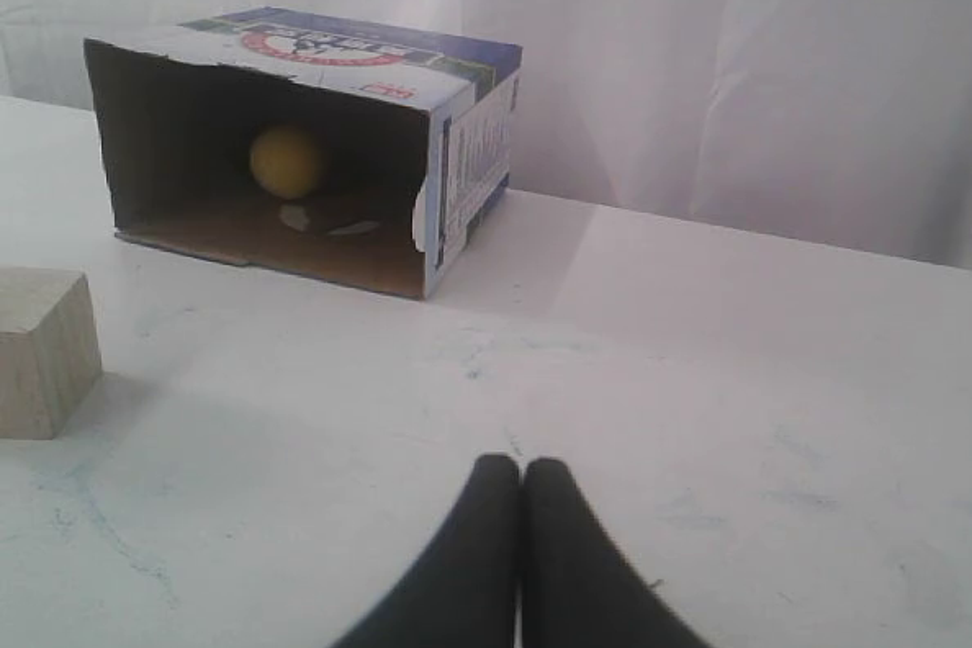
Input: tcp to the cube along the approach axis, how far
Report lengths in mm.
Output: The cube: 246 mm.
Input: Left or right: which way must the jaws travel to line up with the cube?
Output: Left, no doubt.
